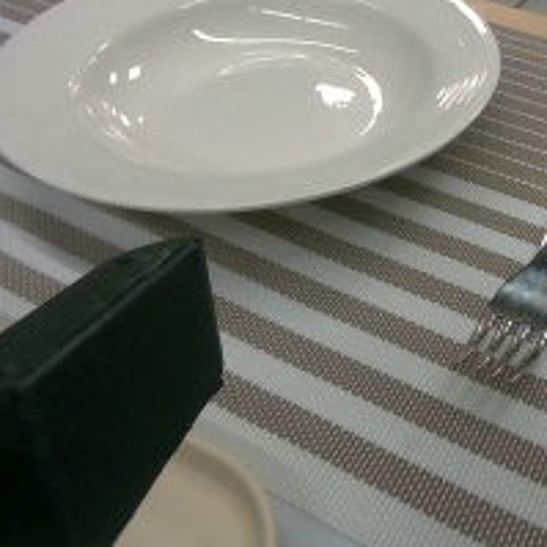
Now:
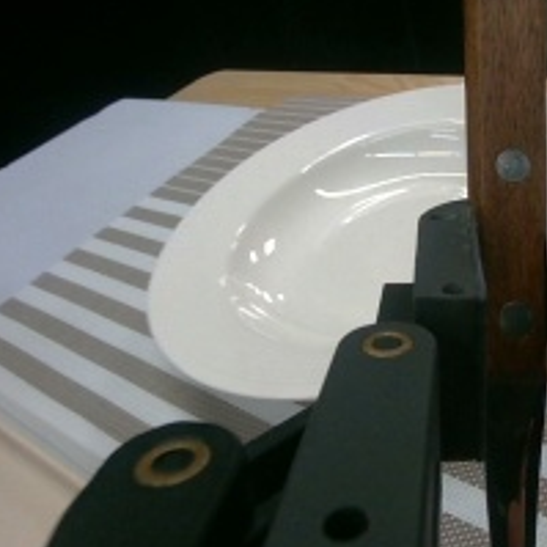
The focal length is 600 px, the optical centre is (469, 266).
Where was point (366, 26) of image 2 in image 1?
out of view
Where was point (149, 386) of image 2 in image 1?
out of view
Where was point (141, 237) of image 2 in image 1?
out of view
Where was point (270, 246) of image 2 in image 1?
[135, 71]
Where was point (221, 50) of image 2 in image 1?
out of view
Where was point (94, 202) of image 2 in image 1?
out of view
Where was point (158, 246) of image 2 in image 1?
out of view
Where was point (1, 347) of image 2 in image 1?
out of view
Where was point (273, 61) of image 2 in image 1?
out of view
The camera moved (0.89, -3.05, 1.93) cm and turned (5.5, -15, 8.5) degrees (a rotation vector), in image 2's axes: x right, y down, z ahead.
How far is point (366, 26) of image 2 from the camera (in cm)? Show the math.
In image 1: out of view, so can't triangulate
Depth by eye ≈ 132.4 cm
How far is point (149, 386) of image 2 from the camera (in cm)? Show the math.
In image 1: out of view, so can't triangulate
Depth by eye ≈ 26.5 cm
